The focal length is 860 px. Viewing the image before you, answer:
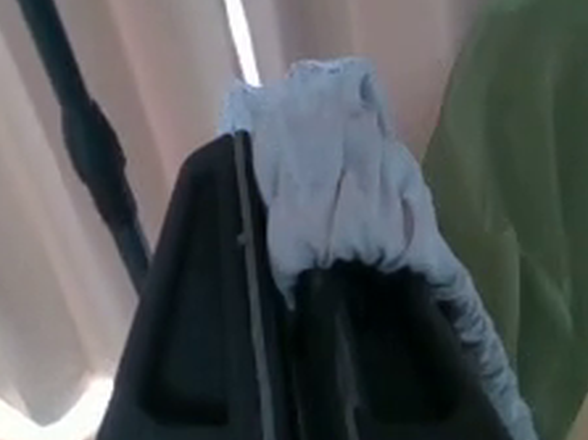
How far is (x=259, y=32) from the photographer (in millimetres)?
799

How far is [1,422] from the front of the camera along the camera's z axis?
1262mm

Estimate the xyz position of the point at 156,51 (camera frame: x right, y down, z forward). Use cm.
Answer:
(-13.1, -16.1, 80.0)

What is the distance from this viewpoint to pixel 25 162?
34.53 inches

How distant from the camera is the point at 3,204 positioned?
3.013 feet

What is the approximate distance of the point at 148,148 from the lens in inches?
34.94

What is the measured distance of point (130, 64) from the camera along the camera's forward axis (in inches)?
31.73

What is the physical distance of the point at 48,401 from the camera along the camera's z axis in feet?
4.04

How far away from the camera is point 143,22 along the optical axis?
0.77 m

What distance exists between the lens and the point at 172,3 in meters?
0.77
